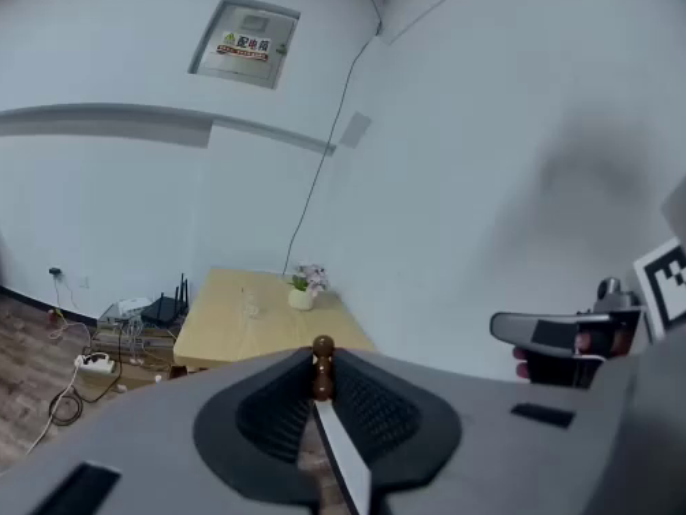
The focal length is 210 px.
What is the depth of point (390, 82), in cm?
82.5
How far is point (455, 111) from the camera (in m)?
0.488
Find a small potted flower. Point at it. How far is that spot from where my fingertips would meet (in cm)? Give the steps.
Where the fingertips would meet: at (334, 341), depth ≈ 11.0 cm
Small potted flower: at (309, 280), depth ≈ 76.0 cm
Forward = object depth - fingertip depth = 76.0 - 11.0 = 65.0 cm
Right of the fingertips ≈ -4.9 cm
Down from the fingertips ≈ 7.4 cm
Straight-line distance = √(forward² + right² + down²) = √(65.0² + (-4.9)² + 7.4²) = 65.6 cm
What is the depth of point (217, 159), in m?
0.939
